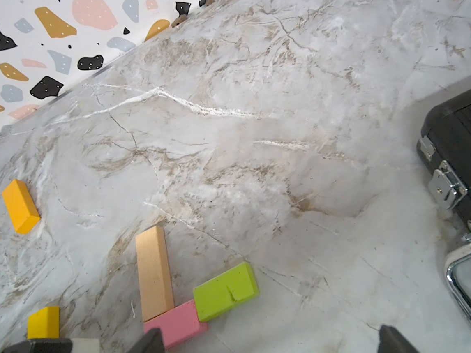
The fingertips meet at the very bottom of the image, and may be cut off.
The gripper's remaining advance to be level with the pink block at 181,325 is 12cm.
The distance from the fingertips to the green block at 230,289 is 18cm.
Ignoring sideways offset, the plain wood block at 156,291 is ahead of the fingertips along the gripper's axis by 15cm.
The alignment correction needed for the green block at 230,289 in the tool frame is 4cm to the left and 11cm down.
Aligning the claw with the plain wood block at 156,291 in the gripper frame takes 12cm to the left and 13cm down.
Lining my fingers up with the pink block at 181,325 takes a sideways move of 9cm to the left.
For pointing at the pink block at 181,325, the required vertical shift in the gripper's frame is down.
